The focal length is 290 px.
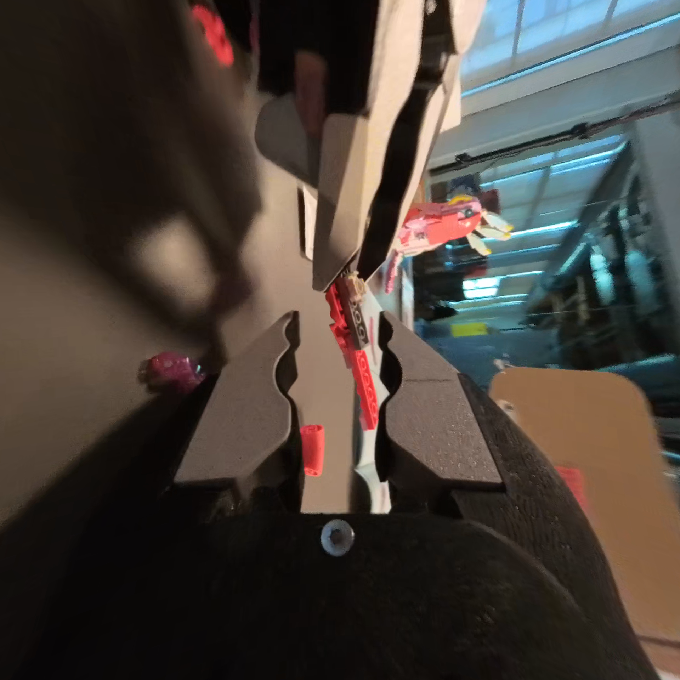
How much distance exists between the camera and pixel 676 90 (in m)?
2.359

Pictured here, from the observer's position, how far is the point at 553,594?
0.145ft

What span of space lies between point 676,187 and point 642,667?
3.822 m

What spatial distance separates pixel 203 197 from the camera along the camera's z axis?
0.394 feet

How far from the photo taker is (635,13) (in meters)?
2.285

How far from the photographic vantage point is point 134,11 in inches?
3.86

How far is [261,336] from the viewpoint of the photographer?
112 mm

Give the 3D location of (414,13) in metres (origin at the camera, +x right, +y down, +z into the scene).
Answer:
(0.023, -0.102, 0.089)

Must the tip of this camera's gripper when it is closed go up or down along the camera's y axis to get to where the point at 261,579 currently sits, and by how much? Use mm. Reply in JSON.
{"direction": "down", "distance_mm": 52}

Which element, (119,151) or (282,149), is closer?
(119,151)

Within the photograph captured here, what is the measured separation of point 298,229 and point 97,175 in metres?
0.121

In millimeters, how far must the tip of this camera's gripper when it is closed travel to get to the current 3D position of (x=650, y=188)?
3759

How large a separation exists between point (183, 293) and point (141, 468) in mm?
64

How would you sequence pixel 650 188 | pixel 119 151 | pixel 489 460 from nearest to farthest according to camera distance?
1. pixel 489 460
2. pixel 119 151
3. pixel 650 188

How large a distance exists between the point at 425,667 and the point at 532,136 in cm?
416.7

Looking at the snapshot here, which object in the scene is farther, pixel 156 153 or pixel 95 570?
pixel 156 153

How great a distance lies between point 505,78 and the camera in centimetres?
268.5

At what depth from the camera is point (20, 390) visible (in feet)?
0.216

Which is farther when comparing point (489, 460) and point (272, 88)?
point (272, 88)

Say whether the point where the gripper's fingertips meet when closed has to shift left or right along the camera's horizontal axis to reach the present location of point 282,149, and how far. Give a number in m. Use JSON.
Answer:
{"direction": "left", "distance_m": 0.023}

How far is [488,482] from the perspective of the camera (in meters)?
0.062

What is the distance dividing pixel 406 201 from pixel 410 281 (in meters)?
0.579

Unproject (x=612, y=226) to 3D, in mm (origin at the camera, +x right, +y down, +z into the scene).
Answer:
(3436, -1425, 3592)

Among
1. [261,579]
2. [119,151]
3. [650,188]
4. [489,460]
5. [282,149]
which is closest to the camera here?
[261,579]

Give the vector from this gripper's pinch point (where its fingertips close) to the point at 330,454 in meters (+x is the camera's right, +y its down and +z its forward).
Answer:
(-0.007, 0.102, 0.066)

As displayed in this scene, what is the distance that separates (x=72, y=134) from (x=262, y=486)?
108 millimetres

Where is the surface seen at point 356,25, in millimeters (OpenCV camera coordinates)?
(5, -88, 80)
